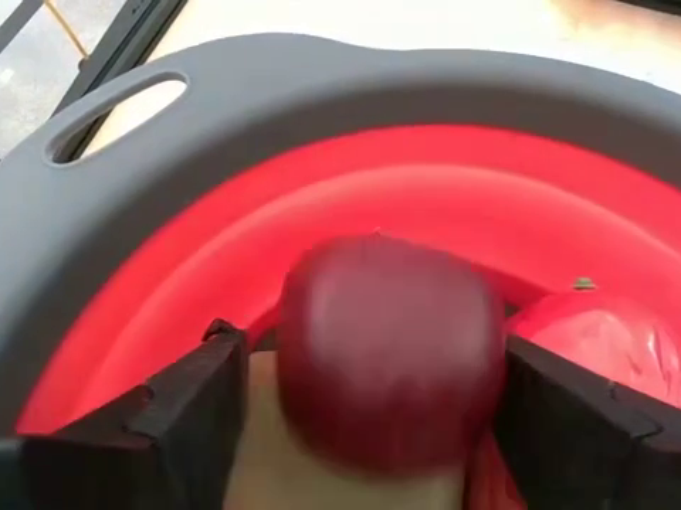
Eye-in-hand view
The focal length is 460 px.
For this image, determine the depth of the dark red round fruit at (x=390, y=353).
92 mm
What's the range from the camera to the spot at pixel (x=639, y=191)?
116 mm
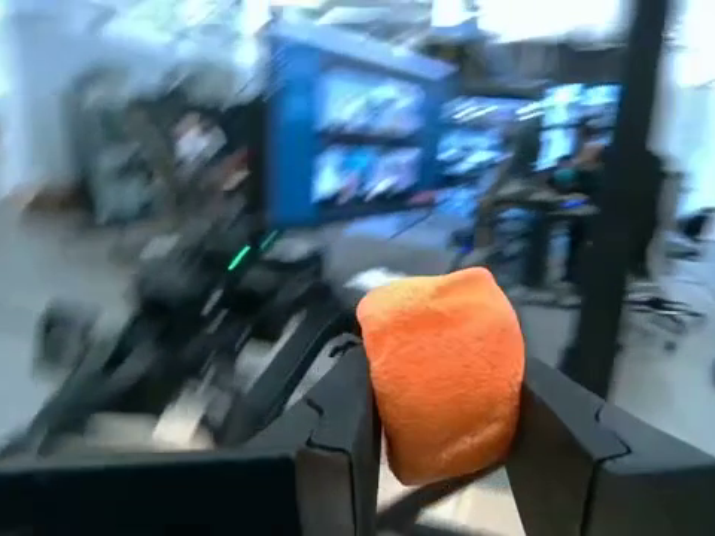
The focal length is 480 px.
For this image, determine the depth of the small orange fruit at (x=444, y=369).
86 mm
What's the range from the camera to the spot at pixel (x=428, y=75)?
1233 mm
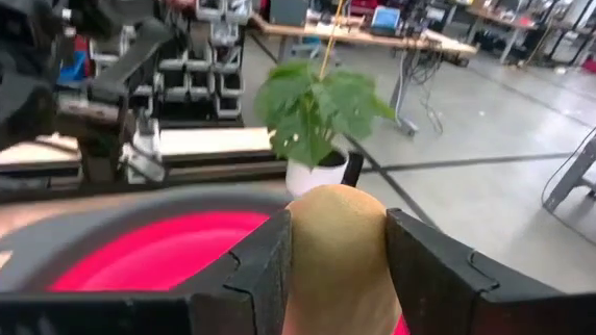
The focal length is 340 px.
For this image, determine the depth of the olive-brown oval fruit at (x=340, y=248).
99 mm
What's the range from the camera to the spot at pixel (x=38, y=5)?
257 mm
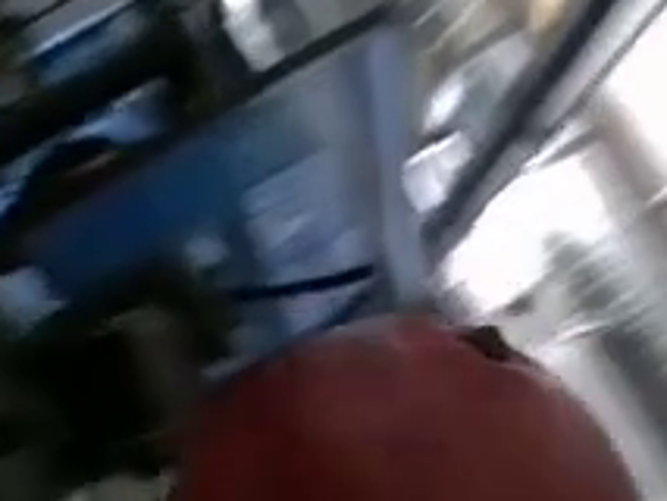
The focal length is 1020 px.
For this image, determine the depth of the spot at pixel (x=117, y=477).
364 mm
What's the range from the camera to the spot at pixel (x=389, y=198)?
1202 mm
